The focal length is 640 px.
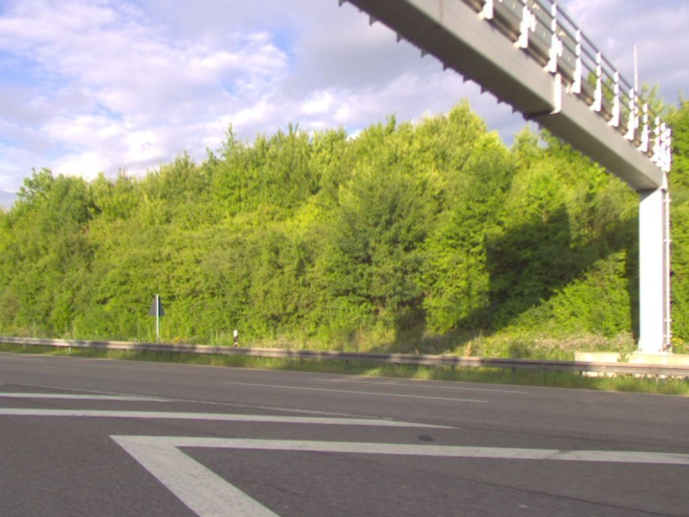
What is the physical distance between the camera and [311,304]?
1182 inches

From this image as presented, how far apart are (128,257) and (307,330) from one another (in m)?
12.9

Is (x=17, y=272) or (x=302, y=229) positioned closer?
(x=302, y=229)

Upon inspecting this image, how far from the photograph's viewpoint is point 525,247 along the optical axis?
2723 cm

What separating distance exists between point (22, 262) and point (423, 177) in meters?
32.2

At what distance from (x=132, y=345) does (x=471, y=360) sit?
1876cm

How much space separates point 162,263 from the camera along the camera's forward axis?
119 feet

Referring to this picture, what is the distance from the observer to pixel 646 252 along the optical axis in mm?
21504

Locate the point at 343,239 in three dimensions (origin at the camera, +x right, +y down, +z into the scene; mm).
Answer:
(-75, -847, 30191)

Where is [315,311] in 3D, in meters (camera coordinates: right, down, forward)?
(-1.43, 2.49, 30.45)

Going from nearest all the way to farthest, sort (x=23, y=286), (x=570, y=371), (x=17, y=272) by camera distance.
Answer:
(x=570, y=371) → (x=23, y=286) → (x=17, y=272)

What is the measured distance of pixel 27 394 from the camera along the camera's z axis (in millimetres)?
11680

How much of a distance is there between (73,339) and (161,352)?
11.2 m

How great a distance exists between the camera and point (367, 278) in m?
28.3

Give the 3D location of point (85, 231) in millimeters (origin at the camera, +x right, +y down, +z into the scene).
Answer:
(-19731, -2033, 47372)

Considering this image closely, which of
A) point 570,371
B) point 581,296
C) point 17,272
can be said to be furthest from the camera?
point 17,272

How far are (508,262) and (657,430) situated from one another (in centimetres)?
1919

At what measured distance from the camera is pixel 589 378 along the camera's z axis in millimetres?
19192

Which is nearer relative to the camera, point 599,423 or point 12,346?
point 599,423

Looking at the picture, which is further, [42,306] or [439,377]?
[42,306]

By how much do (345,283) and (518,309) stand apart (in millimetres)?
7999

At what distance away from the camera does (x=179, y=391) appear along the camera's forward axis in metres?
13.0

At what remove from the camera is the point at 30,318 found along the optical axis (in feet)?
129
